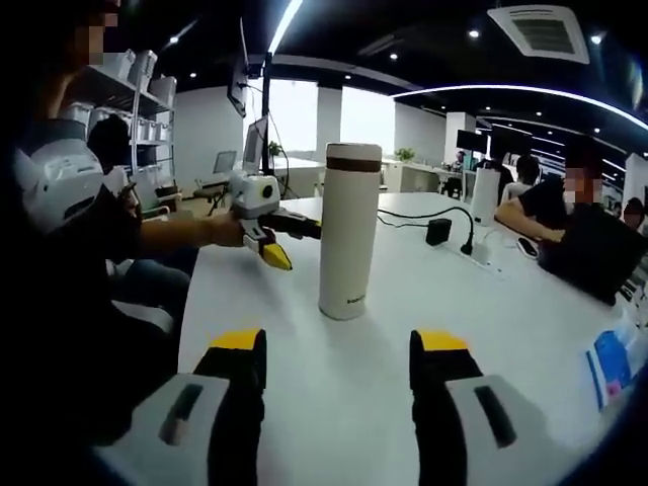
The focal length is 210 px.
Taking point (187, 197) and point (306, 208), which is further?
point (187, 197)

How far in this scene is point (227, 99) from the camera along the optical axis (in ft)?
11.105

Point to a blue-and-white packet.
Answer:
(611,367)

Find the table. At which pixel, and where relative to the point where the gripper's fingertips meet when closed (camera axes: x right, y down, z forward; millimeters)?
(334, 376), offset (-13, 96, 65)

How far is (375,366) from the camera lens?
20.6 cm

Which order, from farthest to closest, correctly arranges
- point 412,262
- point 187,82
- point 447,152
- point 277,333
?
point 447,152
point 187,82
point 412,262
point 277,333

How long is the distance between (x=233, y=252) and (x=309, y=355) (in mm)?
306

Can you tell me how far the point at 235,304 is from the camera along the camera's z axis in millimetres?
284

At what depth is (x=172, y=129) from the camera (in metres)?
2.259

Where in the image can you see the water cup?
(349, 233)

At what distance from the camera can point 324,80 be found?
4.114 metres

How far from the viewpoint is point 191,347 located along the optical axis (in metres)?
0.194

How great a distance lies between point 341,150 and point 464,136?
400.5 cm

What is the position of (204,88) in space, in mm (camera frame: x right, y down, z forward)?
(-2801, -3099, 3052)

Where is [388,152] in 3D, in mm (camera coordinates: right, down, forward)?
(1425, -2277, 5458)

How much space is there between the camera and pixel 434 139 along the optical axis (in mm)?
5812

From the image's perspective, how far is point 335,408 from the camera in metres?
0.156

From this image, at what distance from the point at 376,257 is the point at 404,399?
305 millimetres

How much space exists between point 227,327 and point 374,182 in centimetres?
25.8

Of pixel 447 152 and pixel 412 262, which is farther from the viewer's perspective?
pixel 447 152
